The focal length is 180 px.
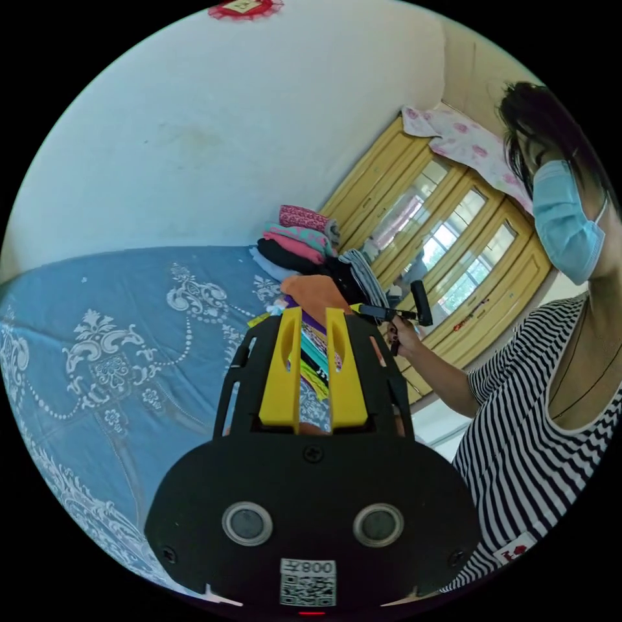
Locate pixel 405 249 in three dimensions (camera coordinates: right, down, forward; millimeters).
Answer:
(891, -673, 1594)

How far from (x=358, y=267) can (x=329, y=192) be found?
47.25 inches

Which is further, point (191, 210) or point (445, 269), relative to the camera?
point (445, 269)

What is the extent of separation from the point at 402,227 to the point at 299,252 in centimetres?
110.2

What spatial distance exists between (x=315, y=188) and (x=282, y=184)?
47.8cm

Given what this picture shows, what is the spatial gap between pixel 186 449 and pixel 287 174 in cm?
165.1

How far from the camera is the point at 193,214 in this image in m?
0.821

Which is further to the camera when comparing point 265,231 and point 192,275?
point 265,231

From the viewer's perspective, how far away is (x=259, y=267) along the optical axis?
1257 millimetres

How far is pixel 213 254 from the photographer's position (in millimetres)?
1016

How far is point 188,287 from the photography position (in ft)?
2.325

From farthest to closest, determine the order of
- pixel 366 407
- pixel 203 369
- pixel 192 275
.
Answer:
pixel 192 275 → pixel 203 369 → pixel 366 407

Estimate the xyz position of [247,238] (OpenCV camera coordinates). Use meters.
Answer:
(-0.546, -0.652, 1.360)

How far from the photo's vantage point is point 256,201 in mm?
1135

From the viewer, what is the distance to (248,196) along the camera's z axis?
104.5 centimetres

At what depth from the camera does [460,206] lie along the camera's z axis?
124.1 centimetres

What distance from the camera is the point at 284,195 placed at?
129.2 centimetres

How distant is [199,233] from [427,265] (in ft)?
6.368

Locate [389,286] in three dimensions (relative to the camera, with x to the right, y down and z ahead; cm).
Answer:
(74.7, -31.5, 171.2)

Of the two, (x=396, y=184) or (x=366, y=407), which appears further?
(x=396, y=184)

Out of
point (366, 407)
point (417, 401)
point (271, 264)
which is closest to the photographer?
point (366, 407)

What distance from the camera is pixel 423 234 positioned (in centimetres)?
148.6

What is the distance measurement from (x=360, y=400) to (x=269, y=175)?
1442 millimetres
